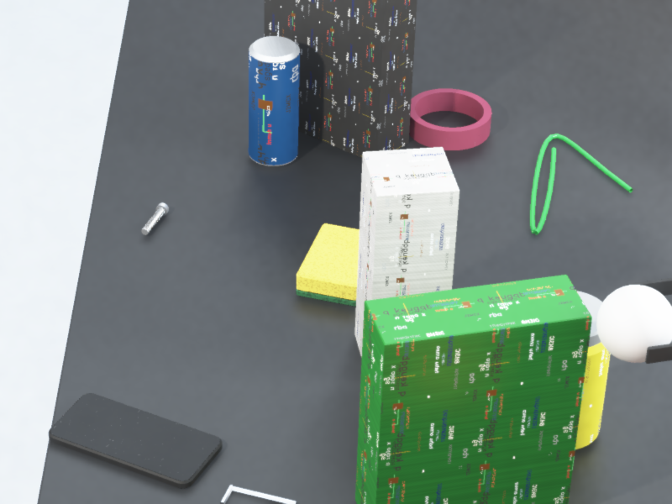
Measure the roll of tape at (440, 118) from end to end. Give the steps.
Actual size ≈ 8.7 cm
Endpoints: (410, 117), (489, 121)
Apparent size = √((489 − 410)² + (121 − 117)²) = 79 px
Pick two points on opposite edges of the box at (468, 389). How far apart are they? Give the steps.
Actual size ≈ 17.8 cm
Endpoints: (360, 389), (582, 389)
Apparent size = 582 − 360 = 222 px
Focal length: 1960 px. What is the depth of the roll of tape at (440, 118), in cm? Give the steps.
Depth = focal length × actual size / apparent size = 1960 × 8.7 / 79 = 215.8 cm
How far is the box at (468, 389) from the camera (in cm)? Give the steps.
Depth = focal length × actual size / apparent size = 1960 × 17.8 / 222 = 157.2 cm
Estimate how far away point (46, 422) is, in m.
2.913
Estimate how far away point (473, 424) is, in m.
1.566
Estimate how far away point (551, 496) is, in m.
1.635
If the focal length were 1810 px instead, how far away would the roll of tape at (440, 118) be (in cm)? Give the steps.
Depth = focal length × actual size / apparent size = 1810 × 8.7 / 79 = 199.3 cm
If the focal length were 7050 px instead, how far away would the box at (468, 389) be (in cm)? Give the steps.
Depth = focal length × actual size / apparent size = 7050 × 17.8 / 222 = 565.3 cm
